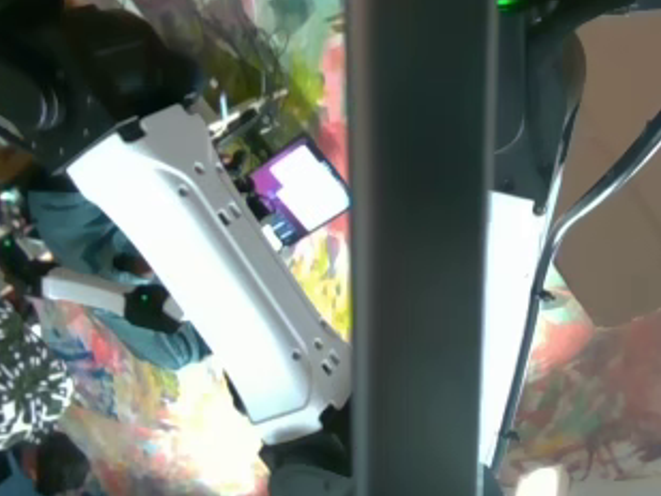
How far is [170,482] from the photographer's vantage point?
375.3 cm

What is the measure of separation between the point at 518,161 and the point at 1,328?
2.243 m

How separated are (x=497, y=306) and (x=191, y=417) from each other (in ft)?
10.878

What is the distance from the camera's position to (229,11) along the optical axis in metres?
2.726

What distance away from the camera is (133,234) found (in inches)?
15.12

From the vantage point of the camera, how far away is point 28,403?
2.219 metres

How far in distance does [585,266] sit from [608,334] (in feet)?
6.338

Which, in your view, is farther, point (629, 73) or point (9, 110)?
point (629, 73)

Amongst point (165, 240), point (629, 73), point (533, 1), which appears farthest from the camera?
point (629, 73)

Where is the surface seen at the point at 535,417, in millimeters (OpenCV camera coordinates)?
(903, 746, 2945)

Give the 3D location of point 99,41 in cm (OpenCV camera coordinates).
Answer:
(-11.4, -10.4, 36.8)

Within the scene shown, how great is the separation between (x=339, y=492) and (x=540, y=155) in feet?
0.724

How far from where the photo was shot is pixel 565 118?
257 millimetres

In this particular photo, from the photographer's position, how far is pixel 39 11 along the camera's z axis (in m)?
0.376

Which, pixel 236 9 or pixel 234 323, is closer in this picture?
pixel 234 323

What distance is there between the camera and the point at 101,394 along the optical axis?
364.2 centimetres

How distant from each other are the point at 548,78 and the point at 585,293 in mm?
711

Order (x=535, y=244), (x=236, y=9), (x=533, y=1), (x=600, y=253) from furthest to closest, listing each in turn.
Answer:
(x=236, y=9) → (x=600, y=253) → (x=535, y=244) → (x=533, y=1)

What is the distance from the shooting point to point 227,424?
3350 mm

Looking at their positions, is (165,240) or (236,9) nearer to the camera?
(165,240)

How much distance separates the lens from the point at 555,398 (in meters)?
2.862

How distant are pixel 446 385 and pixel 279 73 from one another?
9.153 feet

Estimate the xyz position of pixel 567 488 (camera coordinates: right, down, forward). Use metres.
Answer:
(1.098, 1.113, 3.075)
